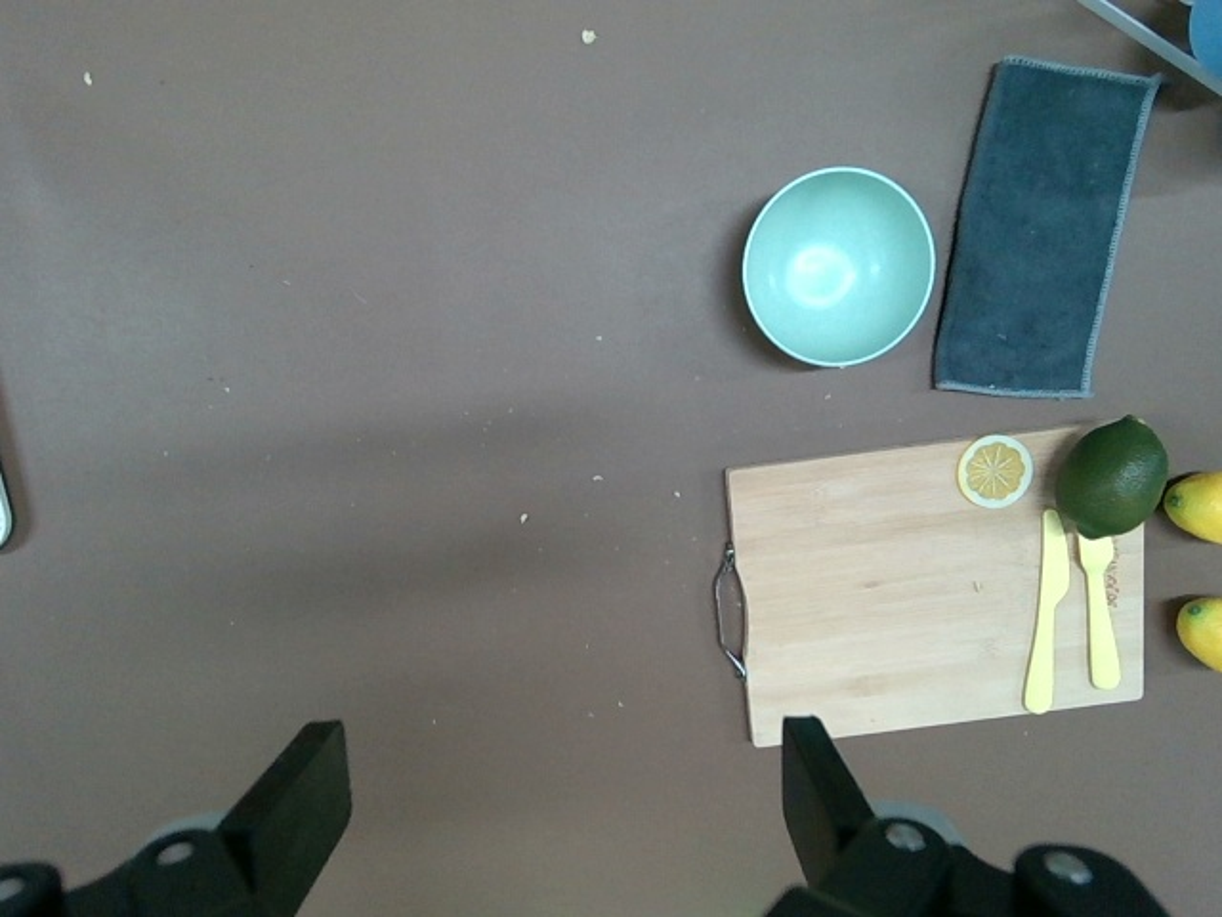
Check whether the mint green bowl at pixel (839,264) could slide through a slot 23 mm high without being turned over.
Nope.
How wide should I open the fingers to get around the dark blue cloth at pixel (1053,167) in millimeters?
About 122 mm.
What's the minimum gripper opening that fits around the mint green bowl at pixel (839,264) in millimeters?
About 132 mm.
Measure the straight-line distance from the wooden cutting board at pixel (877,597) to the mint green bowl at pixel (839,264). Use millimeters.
About 262 mm.
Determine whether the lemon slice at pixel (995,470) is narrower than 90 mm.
Yep.
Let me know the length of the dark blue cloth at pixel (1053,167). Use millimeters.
About 239 mm.
